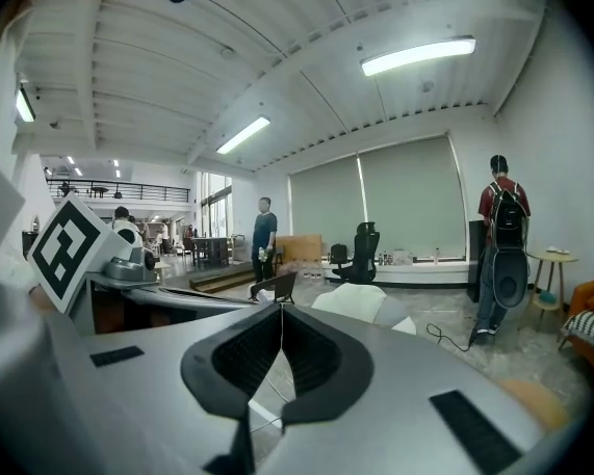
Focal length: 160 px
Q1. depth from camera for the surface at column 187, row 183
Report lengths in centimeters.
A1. 523.8cm

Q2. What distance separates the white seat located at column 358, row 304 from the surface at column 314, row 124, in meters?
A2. 2.755m

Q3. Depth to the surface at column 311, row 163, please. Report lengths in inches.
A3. 130.5in

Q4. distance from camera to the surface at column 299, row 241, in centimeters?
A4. 352.3cm

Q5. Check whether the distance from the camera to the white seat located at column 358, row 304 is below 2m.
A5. Yes

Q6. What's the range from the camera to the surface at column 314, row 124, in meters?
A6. 2.332m

